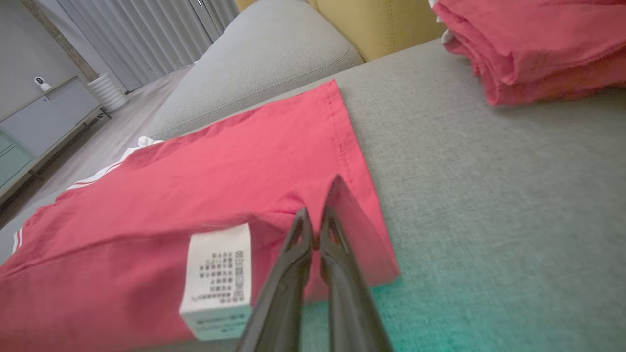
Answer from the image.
(1) Which of these two is further from the camera: the cabinet at [44, 117], the spot at [533, 330]?
Solution: The cabinet at [44, 117].
(2) Report the depth value at the spot at [407, 147]. No need to be exact.
Solution: About 0.17 meters.
(3) Measure how far the spot at [533, 330] and the cabinet at [44, 117] are from each other. No need to be exact.
Solution: About 3.18 meters.
(4) ok so the spot at [579, 306] and the spot at [61, 73], which one is further away from the camera in this shot
Solution: The spot at [61, 73].
(5) Judge whether the spot at [535, 326] lies more than 0.14 meters away from the camera.
Solution: No.
(6) Out of the spot at [441, 54] and the spot at [376, 179], which one is the farther away?
Solution: The spot at [441, 54].
